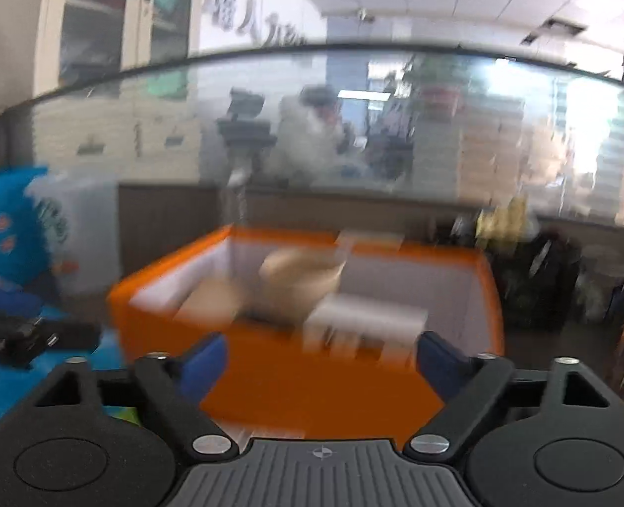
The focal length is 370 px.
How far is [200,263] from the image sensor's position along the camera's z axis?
14.83 inches

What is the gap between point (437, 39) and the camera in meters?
4.082

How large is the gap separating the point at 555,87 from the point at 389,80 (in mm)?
236

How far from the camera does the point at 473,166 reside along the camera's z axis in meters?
0.457

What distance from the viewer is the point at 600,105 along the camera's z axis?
368 mm

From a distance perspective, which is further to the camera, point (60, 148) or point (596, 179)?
point (60, 148)

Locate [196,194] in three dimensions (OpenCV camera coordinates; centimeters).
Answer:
(-19.0, -9.7, 58.2)

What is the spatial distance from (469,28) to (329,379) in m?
5.217

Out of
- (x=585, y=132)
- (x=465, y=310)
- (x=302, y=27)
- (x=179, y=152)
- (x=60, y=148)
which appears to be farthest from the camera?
(x=302, y=27)

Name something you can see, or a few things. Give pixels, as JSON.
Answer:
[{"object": "black mesh basket", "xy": [539, 281]}]

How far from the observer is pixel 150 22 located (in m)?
1.035

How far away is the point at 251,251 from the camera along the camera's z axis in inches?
16.77

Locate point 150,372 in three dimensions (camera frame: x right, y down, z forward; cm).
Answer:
(-4.0, 2.9, 8.2)

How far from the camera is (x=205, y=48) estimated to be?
6.679ft

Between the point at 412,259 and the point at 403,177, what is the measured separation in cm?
16.9

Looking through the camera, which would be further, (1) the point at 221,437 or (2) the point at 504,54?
(2) the point at 504,54

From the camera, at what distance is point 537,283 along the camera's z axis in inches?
15.31

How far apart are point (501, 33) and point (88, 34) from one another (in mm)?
4928
